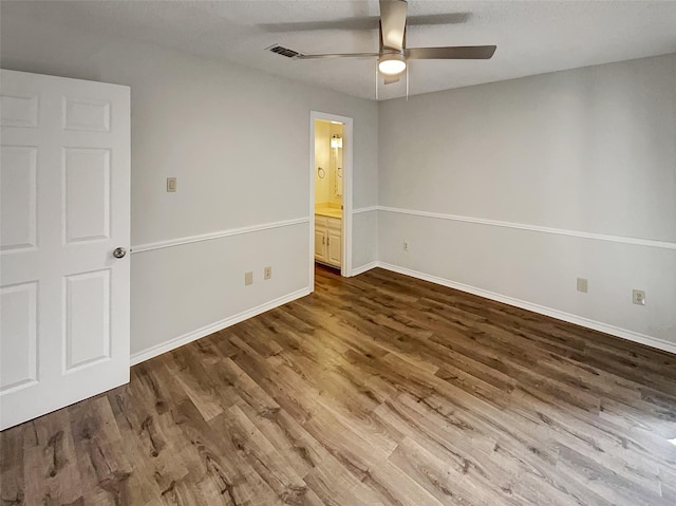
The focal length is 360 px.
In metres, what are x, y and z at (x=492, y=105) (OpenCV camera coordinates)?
(1.64, -1.57, 3.81)

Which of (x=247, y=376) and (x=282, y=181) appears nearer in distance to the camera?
(x=247, y=376)

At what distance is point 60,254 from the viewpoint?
212cm

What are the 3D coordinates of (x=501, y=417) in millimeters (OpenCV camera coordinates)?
(980, 990, 2158)

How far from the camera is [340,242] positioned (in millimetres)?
4898

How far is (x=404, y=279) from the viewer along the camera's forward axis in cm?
479

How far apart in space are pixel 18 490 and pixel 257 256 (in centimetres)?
230

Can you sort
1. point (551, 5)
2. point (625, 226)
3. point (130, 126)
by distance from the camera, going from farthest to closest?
point (625, 226), point (130, 126), point (551, 5)

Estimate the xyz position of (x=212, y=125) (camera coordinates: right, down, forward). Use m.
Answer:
(-1.05, -1.07, 3.01)

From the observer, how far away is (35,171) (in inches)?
79.0

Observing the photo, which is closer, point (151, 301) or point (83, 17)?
point (83, 17)

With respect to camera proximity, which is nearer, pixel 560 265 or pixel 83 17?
pixel 83 17

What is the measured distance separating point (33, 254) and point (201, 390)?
4.17 feet

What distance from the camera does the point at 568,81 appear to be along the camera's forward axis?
10.7 feet

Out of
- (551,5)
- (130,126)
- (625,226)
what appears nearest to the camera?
(551,5)

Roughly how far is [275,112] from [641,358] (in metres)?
3.79

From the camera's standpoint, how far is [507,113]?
3707mm

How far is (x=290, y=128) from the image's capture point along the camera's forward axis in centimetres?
368

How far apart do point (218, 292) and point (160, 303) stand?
53 centimetres

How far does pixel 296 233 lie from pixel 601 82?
3.12 metres

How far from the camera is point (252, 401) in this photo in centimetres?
228

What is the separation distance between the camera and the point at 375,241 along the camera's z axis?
524 centimetres

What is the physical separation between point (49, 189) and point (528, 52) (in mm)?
3430
